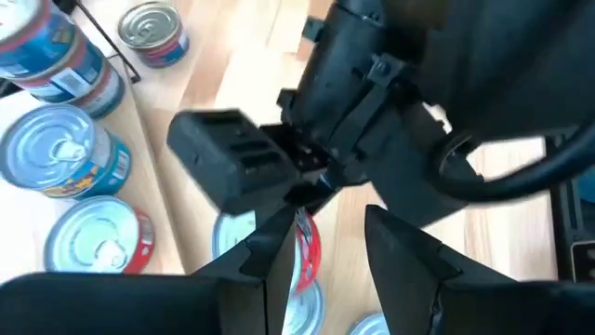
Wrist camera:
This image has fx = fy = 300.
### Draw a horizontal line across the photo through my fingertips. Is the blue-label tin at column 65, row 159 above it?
yes

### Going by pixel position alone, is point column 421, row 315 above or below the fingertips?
below

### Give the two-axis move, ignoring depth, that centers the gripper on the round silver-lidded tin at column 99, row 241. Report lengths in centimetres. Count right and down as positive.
[-19.4, +9.9]

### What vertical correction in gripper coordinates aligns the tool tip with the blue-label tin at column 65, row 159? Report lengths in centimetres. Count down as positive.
+2.7

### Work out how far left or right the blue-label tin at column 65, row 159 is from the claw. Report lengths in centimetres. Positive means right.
-22.3

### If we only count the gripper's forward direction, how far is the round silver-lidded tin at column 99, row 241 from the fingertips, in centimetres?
13.7

